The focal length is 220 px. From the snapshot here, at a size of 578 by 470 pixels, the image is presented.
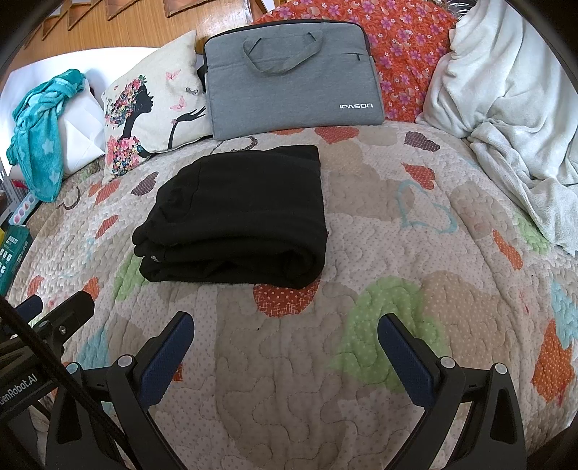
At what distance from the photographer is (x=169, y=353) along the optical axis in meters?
0.077

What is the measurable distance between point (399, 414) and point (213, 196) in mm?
227

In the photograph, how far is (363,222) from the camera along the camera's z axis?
217 millimetres

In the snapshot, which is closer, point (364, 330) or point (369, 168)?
point (364, 330)

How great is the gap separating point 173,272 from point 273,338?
0.108 meters

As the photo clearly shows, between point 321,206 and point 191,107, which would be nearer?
point 321,206

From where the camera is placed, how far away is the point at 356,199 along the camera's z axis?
0.799ft

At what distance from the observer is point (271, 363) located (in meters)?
0.133

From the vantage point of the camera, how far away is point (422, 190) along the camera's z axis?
0.244 meters

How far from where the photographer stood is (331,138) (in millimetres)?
359

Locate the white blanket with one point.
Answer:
(506, 119)

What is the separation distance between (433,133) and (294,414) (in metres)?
0.531

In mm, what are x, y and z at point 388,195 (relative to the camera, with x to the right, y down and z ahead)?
(125, -66, 244)

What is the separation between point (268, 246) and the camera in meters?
0.151

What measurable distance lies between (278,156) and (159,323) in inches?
8.13

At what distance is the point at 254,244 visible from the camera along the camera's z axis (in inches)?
6.02

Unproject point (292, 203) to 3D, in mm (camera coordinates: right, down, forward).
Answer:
(5, -37, 179)

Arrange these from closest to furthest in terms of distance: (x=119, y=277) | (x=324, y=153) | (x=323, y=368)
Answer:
(x=323, y=368)
(x=119, y=277)
(x=324, y=153)
